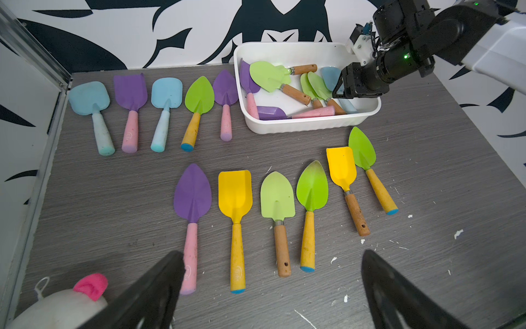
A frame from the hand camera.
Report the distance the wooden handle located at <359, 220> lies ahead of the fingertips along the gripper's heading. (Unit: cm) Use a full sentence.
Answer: Along where the gripper points, the separation between its tips and the wooden handle located at <359, 220> is 21.7 cm.
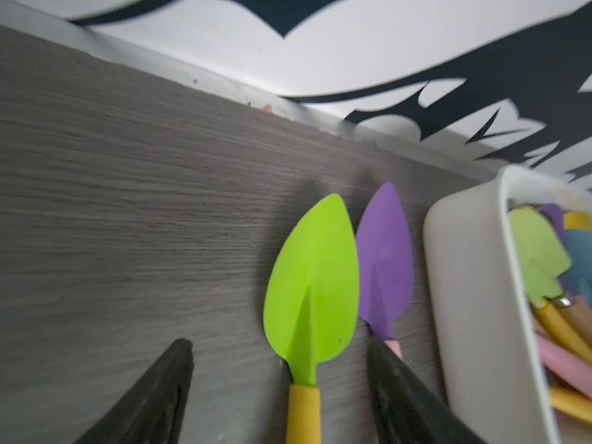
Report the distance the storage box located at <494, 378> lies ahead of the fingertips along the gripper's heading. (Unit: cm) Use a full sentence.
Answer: Along where the gripper points, the separation between its tips and the storage box located at <494, 378> is 4.5 cm.
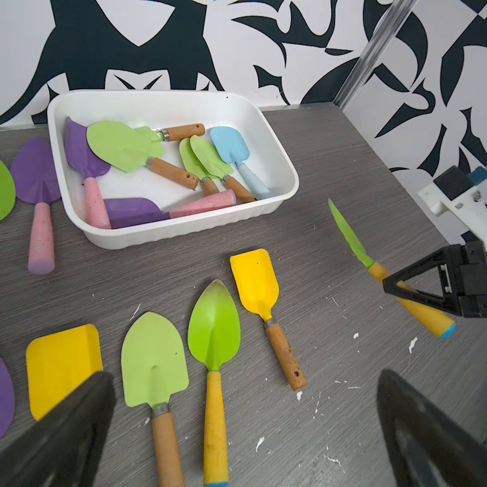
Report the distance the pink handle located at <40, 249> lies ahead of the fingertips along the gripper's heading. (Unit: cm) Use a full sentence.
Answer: Along where the gripper points, the separation between its tips and the pink handle located at <40, 249> is 21.7 cm.
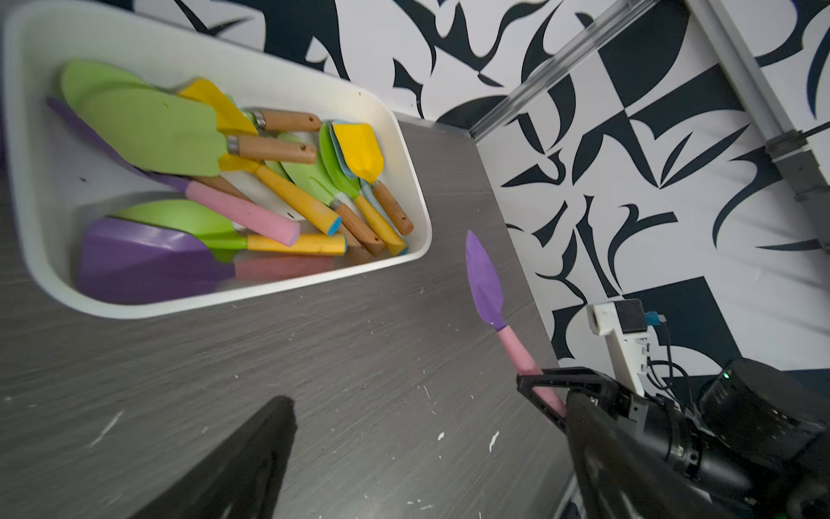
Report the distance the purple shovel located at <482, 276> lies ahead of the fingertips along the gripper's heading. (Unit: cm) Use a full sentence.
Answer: Along where the gripper points, the separation between its tips and the purple shovel located at <482, 276> is 21.5 cm.
